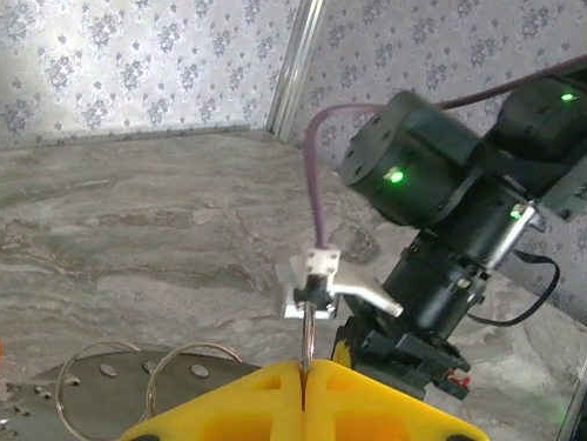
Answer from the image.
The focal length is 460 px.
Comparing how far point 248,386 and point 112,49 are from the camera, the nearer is point 248,386.
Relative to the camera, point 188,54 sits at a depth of 0.804 m.
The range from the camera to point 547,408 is 0.492 m.
